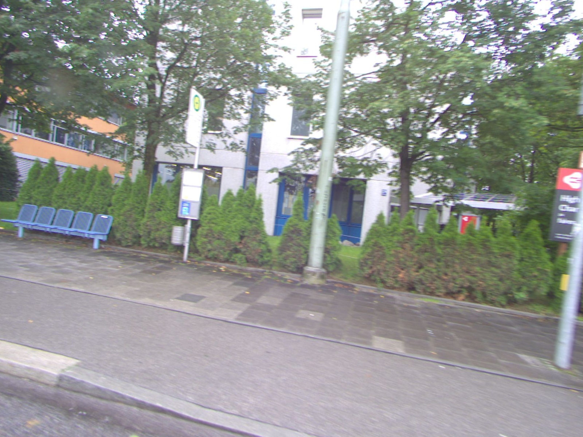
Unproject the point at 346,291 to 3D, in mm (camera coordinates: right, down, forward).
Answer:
(1015, 1305, 6655)

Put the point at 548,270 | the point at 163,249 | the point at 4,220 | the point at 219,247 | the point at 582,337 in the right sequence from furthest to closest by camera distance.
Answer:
the point at 4,220
the point at 163,249
the point at 219,247
the point at 548,270
the point at 582,337

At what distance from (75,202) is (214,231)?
3638mm

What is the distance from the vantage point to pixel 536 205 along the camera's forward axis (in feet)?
31.7

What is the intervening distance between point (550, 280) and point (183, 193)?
23.9 ft

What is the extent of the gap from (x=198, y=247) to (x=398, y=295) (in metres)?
4.26

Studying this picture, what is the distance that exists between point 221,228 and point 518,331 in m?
5.57

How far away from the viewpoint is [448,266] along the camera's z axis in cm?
668

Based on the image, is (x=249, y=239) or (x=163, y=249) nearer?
(x=249, y=239)

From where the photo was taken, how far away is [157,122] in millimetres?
10139

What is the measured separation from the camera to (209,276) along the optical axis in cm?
663

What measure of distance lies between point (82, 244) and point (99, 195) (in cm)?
124

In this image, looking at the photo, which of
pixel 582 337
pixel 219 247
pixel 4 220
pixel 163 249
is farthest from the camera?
pixel 4 220

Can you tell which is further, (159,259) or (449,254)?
(159,259)

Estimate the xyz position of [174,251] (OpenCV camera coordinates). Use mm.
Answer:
(-2657, 720, 8131)

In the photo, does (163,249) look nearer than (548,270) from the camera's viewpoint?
No

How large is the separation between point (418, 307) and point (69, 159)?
30608mm

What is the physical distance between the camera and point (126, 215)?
325 inches

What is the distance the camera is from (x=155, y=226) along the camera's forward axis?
8037mm

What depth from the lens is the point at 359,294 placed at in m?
6.50

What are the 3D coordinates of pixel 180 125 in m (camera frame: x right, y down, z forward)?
(-2.68, -2.16, 8.74)

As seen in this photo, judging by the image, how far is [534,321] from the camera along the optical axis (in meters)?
6.14

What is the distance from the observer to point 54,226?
8.11 metres
